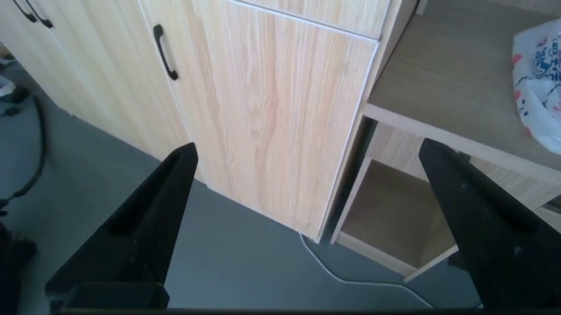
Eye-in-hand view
In this photo, of the surface at (236, 16) and the surface at (465, 213), the more distant one is the surface at (236, 16).
The camera sees the surface at (340, 50) at a depth of 42.5 centimetres.
The range from the camera to the surface at (114, 66) is 74.5 centimetres.
In this image, the depth of the surface at (381, 258) is roughly 97.2 centimetres.
The z-distance from the camera to the surface at (90, 45) is 73.2 centimetres.
The camera sees the surface at (477, 17) at a depth of 66.1 centimetres.
Between the surface at (465, 213) and the surface at (381, 258), the distance is 95.4 centimetres.
The direct distance between the surface at (340, 50) and the surface at (236, 16) works out to 17.4 centimetres.
